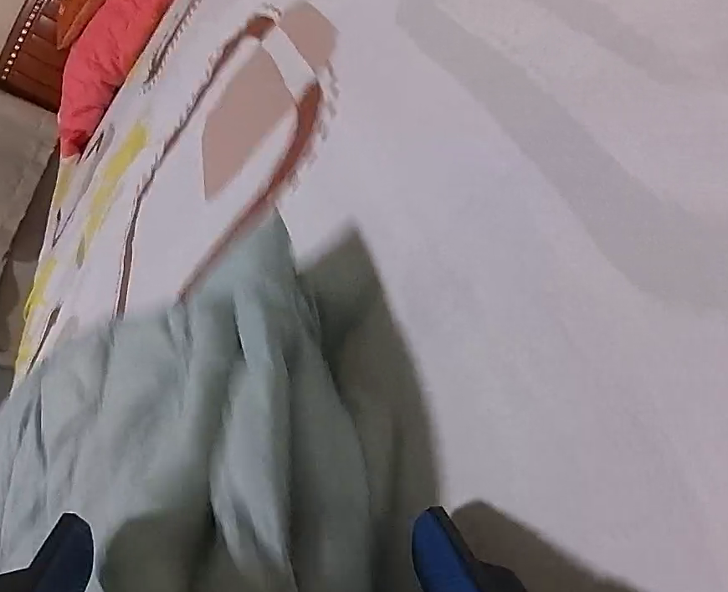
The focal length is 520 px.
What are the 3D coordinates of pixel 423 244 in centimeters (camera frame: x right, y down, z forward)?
(1.9, -1.7, 16.3)

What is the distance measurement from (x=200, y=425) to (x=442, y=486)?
64 millimetres

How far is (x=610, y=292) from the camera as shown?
0.369ft

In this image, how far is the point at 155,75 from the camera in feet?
2.157

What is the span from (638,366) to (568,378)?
0.018 meters

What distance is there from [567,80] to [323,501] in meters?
0.139

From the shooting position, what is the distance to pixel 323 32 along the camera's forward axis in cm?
27.6

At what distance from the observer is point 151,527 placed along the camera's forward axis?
0.334 ft

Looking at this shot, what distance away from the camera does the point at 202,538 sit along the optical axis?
0.104 m

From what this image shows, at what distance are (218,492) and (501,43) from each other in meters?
0.171

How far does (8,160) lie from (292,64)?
1.703 m

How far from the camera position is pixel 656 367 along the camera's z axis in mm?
98

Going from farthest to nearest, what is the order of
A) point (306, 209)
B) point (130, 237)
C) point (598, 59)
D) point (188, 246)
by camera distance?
point (130, 237) > point (188, 246) > point (306, 209) > point (598, 59)

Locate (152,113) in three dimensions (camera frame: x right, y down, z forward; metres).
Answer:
(-0.240, -0.230, 0.559)

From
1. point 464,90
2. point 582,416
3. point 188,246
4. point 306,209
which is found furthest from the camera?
point 188,246

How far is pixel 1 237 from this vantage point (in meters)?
1.573

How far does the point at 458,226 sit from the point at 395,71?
0.308ft

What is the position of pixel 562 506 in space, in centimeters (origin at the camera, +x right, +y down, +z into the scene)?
(4.6, 4.3, 10.1)

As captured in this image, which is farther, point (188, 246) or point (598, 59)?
point (188, 246)

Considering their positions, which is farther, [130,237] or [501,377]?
[130,237]

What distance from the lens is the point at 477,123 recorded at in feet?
0.536

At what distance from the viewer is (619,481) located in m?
0.095

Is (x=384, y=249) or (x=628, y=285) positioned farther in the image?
(x=384, y=249)
